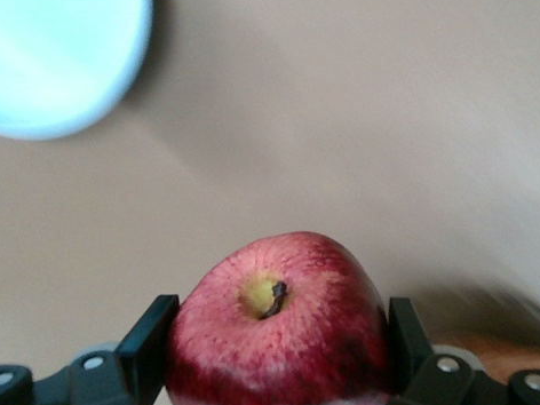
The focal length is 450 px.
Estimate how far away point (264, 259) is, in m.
0.149
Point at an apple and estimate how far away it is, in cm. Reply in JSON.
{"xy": [278, 342], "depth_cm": 12.1}
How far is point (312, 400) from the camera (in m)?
0.114
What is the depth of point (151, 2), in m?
0.299
